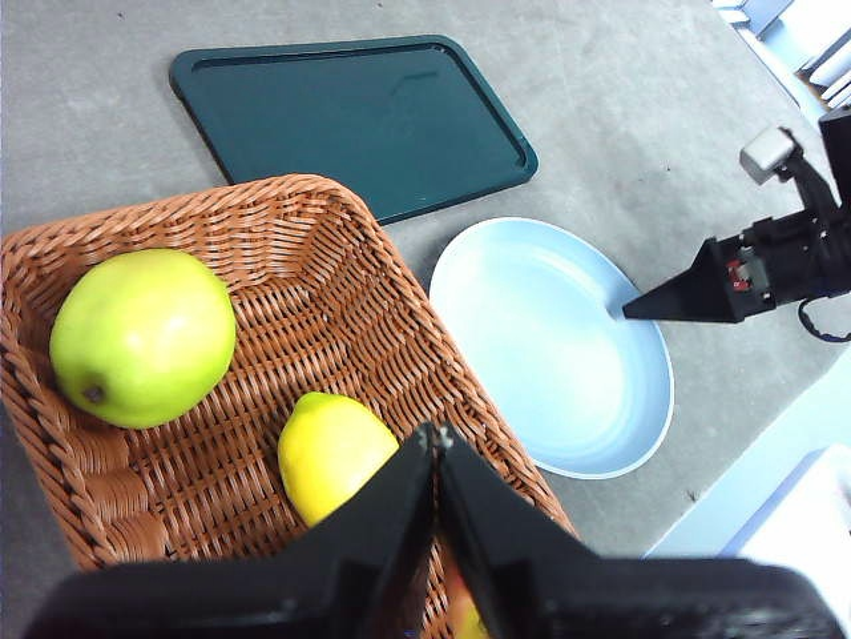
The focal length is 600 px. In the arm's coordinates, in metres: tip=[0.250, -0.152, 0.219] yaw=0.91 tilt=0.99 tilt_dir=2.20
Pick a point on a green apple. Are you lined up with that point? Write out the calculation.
Green apple: at (141, 337)
Spot straight below the gripper: (268, 595)
Error right in the picture ≈ -0.078 m
Error up in the picture ≈ 0.080 m
Picture right, in the arm's axes = (cos(yaw), sin(yaw)) = (cos(0.91), sin(0.91)) = (0.614, 0.790)
Picture up, in the arm's axes = (-sin(yaw), cos(yaw)) = (-0.790, 0.614)
Move = error right * picture right + error up * picture up = -0.078 * (0.614, 0.790) + 0.080 * (-0.790, 0.614) = (-0.111, -0.013) m
New position = tip + move = (0.250, -0.152) + (-0.111, -0.013) = (0.139, -0.165) m
Distance to move = sqrt((-0.111)^2 + (-0.013)^2) = 0.112 m
Lined up (within 0.02 m)? 0.112 >= 0.02, so no
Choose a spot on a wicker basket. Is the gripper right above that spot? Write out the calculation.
Wicker basket: at (387, 321)
Spot straight below the gripper: (268, 595)
Error right in the picture ≈ 0.038 m
Error up in the picture ≈ 0.140 m
Picture right, in the arm's axes = (cos(yaw), sin(yaw)) = (cos(0.91), sin(0.91)) = (0.614, 0.790)
Picture up, in the arm's axes = (-sin(yaw), cos(yaw)) = (-0.790, 0.614)
Move = error right * picture right + error up * picture up = 0.038 * (0.614, 0.790) + 0.140 * (-0.790, 0.614) = (-0.087, 0.116) m
New position = tip + move = (0.250, -0.152) + (-0.087, 0.116) = (0.163, -0.036) m
Distance to move = sqrt((-0.087)^2 + 0.116^2) = 0.145 m
Lined up (within 0.02 m)? 0.145 >= 0.02, so no
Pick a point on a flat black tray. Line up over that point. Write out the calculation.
Flat black tray: at (353, 120)
Spot straight below the gripper: (268, 595)
Error right in the picture ≈ 0.011 m
Error up in the picture ≈ 0.336 m
Picture right, in the arm's axes = (cos(yaw), sin(yaw)) = (cos(0.91), sin(0.91)) = (0.614, 0.790)
Picture up, in the arm's axes = (-sin(yaw), cos(yaw)) = (-0.790, 0.614)
Move = error right * picture right + error up * picture up = 0.011 * (0.614, 0.790) + 0.336 * (-0.790, 0.614) = (-0.259, 0.215) m
New position = tip + move = (0.250, -0.152) + (-0.259, 0.215) = (-0.009, 0.063) m
Distance to move = sqrt((-0.259)^2 + 0.215^2) = 0.337 m
Already lined up (within 0.02 m)? 0.337 >= 0.02, so no
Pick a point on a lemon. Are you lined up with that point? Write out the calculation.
Lemon: at (329, 454)
Spot straight below the gripper: (268, 595)
Error right in the picture ≈ 0.007 m
Error up in the picture ≈ 0.048 m
Picture right, in the arm's axes = (cos(yaw), sin(yaw)) = (cos(0.91), sin(0.91)) = (0.614, 0.790)
Picture up, in the arm's axes = (-sin(yaw), cos(yaw)) = (-0.790, 0.614)
Move = error right * picture right + error up * picture up = 0.007 * (0.614, 0.790) + 0.048 * (-0.790, 0.614) = (-0.034, 0.035) m
New position = tip + move = (0.250, -0.152) + (-0.034, 0.035) = (0.216, -0.117) m
Distance to move = sqrt((-0.034)^2 + 0.035^2) = 0.049 m
Lined up (within 0.02 m)? 0.049 >= 0.02, so no
